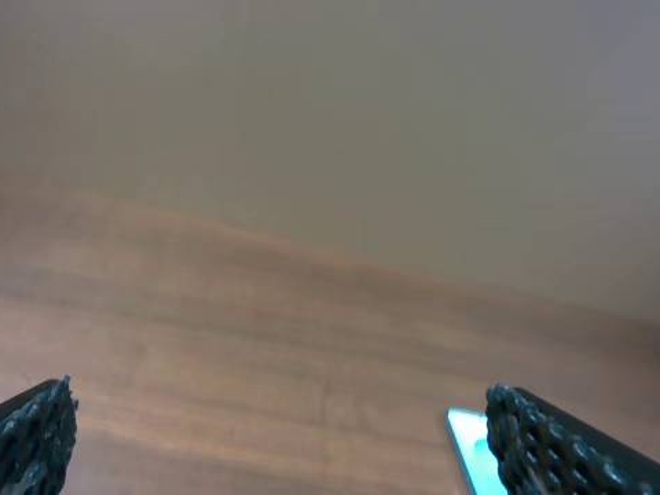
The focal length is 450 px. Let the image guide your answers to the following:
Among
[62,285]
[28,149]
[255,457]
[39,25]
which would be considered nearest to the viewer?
[255,457]

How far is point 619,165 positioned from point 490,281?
0.235 meters

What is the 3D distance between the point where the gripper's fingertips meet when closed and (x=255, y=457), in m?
0.264

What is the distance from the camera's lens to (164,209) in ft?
2.063

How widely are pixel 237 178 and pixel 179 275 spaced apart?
0.183 metres

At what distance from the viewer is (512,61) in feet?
1.882

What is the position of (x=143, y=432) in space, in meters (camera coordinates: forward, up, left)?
(0.313, -0.135, 0.136)

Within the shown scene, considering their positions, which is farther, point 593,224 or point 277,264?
point 593,224

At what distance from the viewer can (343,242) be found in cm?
67.6

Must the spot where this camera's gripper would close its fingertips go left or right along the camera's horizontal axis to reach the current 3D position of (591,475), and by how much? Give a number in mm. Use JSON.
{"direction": "right", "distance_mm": 49}

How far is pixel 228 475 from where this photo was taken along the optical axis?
30.6 centimetres

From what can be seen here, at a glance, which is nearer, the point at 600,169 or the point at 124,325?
the point at 124,325

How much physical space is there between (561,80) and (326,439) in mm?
523

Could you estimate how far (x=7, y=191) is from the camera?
547mm

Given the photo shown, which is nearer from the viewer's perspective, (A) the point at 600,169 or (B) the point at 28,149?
(B) the point at 28,149

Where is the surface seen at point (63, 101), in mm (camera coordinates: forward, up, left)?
(555, 193, 350)

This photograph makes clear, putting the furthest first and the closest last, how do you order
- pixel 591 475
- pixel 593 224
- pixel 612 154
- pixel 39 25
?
pixel 593 224 > pixel 612 154 > pixel 39 25 > pixel 591 475

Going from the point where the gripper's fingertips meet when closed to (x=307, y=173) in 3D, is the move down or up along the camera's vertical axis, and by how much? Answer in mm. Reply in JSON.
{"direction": "up", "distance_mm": 137}

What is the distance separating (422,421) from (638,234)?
0.504m

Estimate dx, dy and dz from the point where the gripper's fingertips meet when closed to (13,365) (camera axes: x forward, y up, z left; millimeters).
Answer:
(231, -58, 239)

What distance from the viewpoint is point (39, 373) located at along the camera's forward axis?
327 millimetres

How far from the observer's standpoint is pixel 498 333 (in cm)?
59.6

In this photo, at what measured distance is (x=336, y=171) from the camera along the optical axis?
62.6cm

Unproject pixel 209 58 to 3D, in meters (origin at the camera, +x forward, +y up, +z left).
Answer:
(0.547, 0.237, 0.151)

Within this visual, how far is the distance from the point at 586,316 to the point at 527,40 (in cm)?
42.3

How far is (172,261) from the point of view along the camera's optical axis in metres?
0.517

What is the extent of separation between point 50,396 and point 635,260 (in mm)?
827
